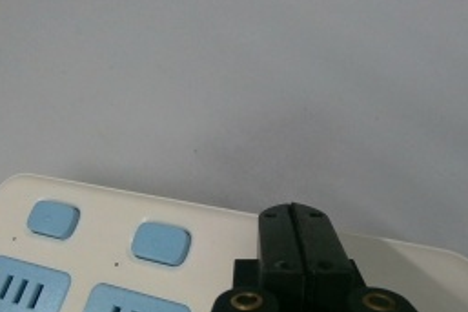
Input: Compared with the spot now at the image centre, does the power strip slip out of the picture earlier or later when the camera turns right?
Output: Earlier
Input: Which way should the gripper drift, left or right, to bump into the power strip?
Output: Left
